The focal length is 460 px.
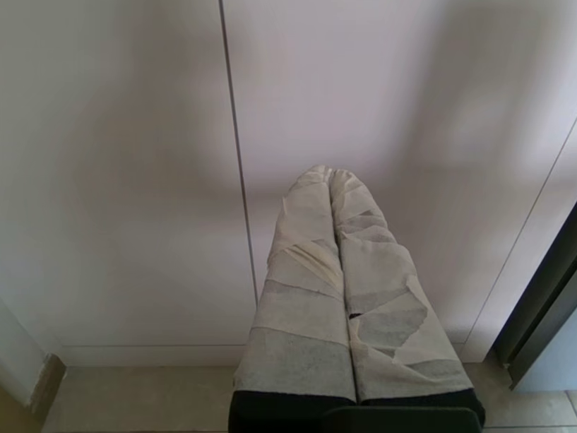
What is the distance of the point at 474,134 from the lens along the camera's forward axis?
61.9 centimetres

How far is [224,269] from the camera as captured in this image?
2.698 ft

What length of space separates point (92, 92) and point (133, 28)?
10.3cm

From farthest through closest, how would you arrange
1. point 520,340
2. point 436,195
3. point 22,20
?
point 520,340
point 436,195
point 22,20

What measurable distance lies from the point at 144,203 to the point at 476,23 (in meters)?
0.502

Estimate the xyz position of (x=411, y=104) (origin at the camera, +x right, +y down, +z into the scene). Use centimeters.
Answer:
(15.5, -14.1, 58.2)

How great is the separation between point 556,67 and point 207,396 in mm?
932

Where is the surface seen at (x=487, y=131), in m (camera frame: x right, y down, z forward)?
(0.265, -0.114, 0.614)

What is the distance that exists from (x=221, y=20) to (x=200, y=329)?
26.15 inches

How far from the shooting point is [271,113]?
58.5cm

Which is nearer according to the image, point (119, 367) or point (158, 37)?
point (158, 37)

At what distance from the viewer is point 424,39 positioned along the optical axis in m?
0.518

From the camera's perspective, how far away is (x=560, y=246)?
2.640ft

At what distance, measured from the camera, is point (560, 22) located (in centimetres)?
51.0

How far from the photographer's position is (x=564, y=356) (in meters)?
0.918

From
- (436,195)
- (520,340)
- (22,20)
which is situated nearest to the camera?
(22,20)

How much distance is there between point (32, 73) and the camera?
0.532 metres

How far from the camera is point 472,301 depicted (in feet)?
2.996

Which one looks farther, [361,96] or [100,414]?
[100,414]

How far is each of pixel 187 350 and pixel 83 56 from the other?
27.90 inches

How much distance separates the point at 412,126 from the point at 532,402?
2.557 feet

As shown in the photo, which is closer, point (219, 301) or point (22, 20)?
point (22, 20)

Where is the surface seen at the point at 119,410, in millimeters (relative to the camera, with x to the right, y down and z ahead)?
(-382, 437, 1045)
